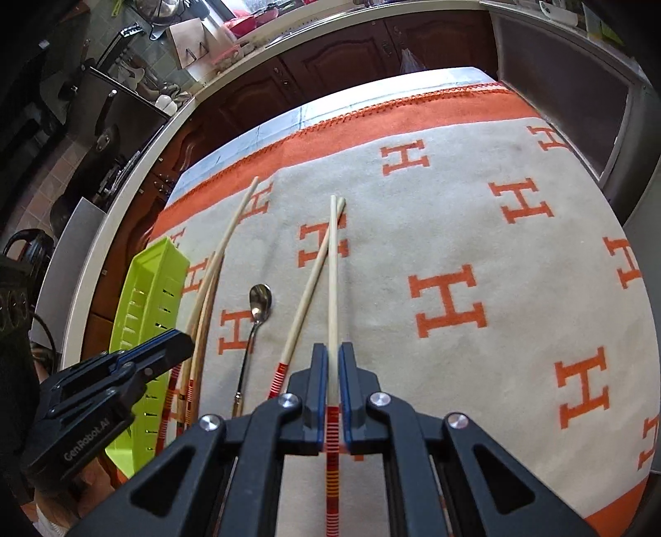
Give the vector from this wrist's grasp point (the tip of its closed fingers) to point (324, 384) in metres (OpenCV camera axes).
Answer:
(-0.004, 0.001, -0.039)

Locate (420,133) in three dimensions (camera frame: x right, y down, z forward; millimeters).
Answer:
(94, -161, 222)

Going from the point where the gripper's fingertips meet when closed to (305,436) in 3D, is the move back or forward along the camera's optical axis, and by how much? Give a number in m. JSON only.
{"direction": "back", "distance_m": 0.061}

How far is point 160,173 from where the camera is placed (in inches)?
21.42

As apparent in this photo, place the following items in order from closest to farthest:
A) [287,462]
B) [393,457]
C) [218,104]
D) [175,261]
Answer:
[393,457] → [287,462] → [175,261] → [218,104]

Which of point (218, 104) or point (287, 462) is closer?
point (287, 462)

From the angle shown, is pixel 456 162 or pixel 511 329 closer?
pixel 511 329

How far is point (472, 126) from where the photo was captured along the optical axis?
199mm

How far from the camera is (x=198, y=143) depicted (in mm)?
687

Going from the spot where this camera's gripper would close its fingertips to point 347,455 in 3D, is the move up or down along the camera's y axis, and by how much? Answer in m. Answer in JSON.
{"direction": "down", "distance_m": 0.072}

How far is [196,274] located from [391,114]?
0.310 meters

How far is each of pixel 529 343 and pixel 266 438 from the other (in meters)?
0.151

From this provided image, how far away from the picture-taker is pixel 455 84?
0.246 m

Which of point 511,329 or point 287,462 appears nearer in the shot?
point 511,329

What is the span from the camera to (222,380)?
0.197 meters

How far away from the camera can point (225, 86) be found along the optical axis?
0.629 m

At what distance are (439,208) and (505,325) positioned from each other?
4.04 inches

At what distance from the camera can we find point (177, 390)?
8.42 inches

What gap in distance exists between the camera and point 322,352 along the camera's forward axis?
0.361 feet

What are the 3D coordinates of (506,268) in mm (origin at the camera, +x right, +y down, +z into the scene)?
(118, -11, 141)

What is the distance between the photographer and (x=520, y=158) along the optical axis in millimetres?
163

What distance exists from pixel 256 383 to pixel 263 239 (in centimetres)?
13.8

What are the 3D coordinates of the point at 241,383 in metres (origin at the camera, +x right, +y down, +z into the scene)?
(-0.073, 0.080, 0.186)

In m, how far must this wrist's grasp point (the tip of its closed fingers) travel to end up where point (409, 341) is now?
0.053

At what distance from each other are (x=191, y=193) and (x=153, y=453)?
1.342ft

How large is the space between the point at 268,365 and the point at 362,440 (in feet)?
0.435

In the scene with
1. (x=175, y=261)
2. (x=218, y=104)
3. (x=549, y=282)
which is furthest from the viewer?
(x=218, y=104)
